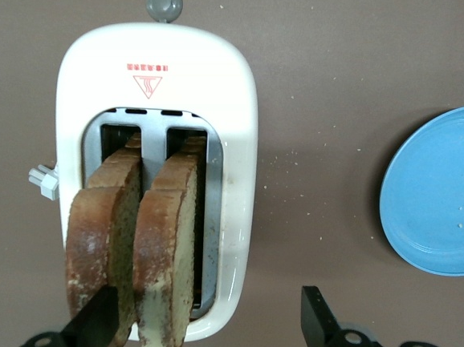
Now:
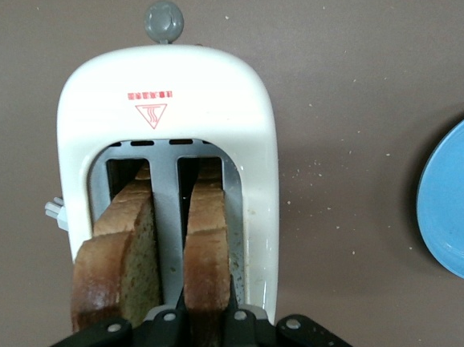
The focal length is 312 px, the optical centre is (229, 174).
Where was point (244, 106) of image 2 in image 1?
[231, 86]
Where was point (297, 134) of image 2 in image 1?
[278, 123]
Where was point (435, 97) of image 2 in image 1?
[405, 100]
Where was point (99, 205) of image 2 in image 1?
[91, 166]
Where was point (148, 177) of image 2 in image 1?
[137, 145]
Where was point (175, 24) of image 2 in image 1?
[174, 6]
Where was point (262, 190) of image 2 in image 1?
[242, 163]
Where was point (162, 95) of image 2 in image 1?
[158, 69]
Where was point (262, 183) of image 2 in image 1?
[242, 156]
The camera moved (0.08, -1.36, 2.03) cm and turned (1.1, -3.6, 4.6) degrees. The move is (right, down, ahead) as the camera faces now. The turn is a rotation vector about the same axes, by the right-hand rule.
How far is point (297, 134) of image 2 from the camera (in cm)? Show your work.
Match in image 1: (278, 123)
Lens distortion: small
With the camera's turn undone = (278, 123) rotated by (-1.1, 3.6, -4.6) degrees = (294, 124)
Shift in y = 124 − 134 = -10 px
Pixels from centre = 124 − 174 = -50 px
Depth = (focal length × move down − pixels from centre × move ahead) / shift = (312 × (-1.36) − (-50) × 2.03) / (-10) = (-424.32 − (-101.5)) / (-10) = -322.82 / (-10) = 32.3 cm
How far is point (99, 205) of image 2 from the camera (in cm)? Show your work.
Match in image 1: (91, 166)
Lens distortion: small
With the camera's turn undone = (91, 166) rotated by (-1.1, 3.6, -4.6) degrees = (114, 182)
Shift in y = 182 − 205 = -23 px
Pixels from centre = 182 − 174 = 8 px
Depth = (focal length × move down − pixels from centre × move ahead) / shift = (312 × (-1.36) − 8 × 2.03) / (-23) = (-424.32 − 16.24) / (-23) = -440.56 / (-23) = 19.2 cm
